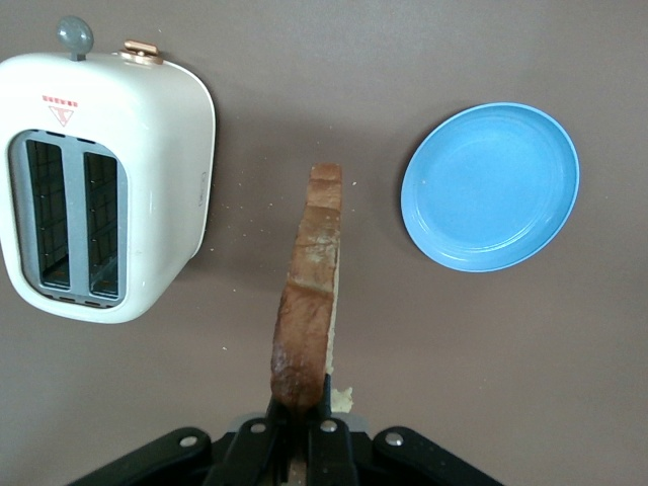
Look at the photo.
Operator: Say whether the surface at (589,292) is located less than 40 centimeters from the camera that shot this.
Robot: No.
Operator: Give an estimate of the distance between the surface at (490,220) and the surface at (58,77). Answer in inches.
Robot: Around 17.4 inches.
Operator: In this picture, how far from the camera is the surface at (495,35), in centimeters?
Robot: It's about 39.9 centimeters away.
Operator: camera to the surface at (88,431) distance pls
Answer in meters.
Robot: Approximately 0.642 meters.
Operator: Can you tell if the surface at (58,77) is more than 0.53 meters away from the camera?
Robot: No.
